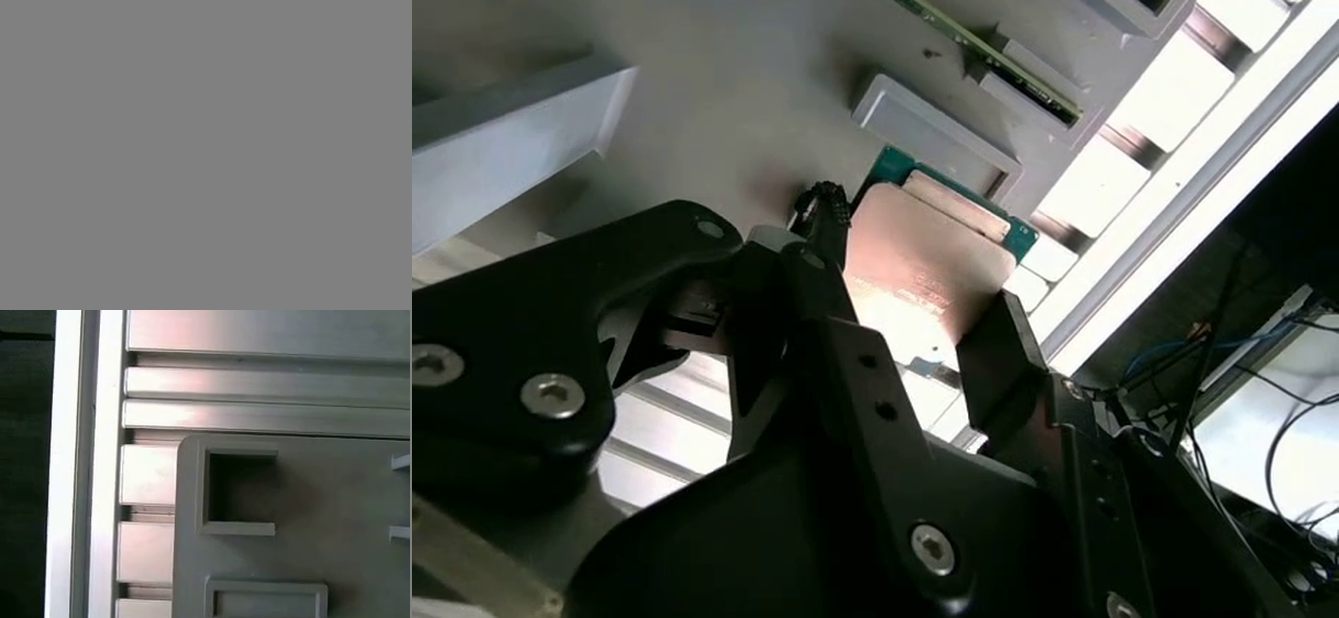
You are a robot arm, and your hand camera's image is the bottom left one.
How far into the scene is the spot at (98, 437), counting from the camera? 23.3 centimeters
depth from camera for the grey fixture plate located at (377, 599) 20.7 centimeters
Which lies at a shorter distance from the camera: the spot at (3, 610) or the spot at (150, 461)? the spot at (150, 461)
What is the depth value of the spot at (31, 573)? 108.3 centimeters
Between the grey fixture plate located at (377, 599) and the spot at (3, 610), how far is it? 108.8 centimeters
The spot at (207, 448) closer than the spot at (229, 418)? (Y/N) Y
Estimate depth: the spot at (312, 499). 21.5 centimeters
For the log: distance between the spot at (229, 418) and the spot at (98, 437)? 6.9 centimeters
